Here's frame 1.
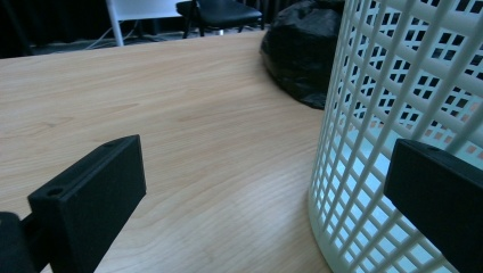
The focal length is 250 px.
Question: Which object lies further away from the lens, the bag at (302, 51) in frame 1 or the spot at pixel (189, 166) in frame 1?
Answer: The bag at (302, 51) in frame 1

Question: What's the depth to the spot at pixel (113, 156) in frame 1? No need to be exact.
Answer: 74 mm

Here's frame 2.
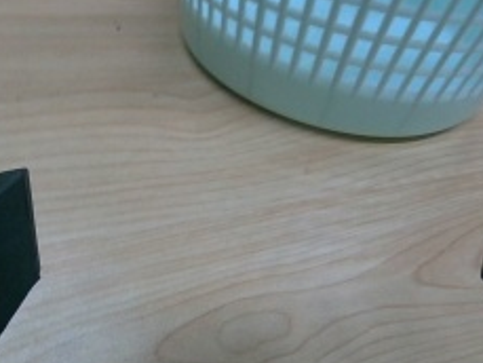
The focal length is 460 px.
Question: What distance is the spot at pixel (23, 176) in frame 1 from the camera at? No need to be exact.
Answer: 216 mm

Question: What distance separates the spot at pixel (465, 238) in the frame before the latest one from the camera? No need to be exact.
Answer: 64 mm

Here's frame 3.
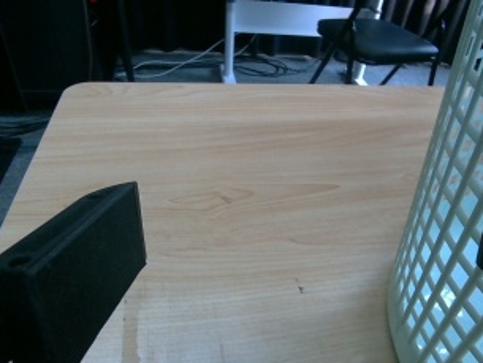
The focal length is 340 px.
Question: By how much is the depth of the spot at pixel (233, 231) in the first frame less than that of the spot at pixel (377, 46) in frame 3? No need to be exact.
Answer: 922 mm

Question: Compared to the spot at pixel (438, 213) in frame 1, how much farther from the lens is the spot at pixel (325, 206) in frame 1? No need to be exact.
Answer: 113 mm

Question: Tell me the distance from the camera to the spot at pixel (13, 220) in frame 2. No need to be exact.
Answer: 80 mm

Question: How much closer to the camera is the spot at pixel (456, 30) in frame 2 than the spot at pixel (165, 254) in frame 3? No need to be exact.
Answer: 40 mm

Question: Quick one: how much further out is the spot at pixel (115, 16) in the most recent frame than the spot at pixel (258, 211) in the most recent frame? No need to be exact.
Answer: 1090 mm

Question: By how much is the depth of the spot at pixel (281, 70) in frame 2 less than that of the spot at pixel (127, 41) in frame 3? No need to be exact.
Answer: 1176 mm

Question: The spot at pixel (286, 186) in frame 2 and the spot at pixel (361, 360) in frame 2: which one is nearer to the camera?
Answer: The spot at pixel (361, 360) in frame 2

